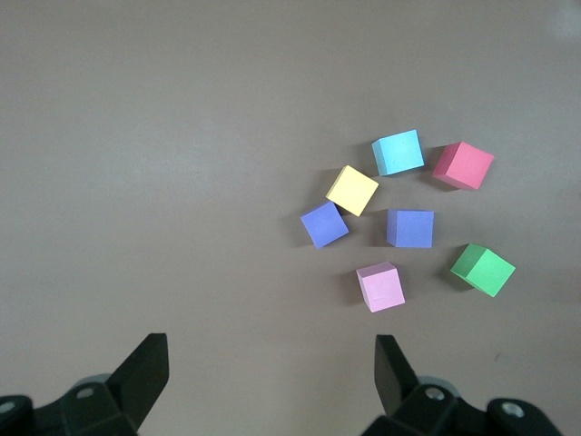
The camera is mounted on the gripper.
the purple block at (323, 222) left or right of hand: right
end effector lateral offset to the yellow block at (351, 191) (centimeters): 10.5 to the right
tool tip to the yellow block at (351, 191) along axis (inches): 16.5
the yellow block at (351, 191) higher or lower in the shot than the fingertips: higher
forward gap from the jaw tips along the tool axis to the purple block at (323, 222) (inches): 16.6
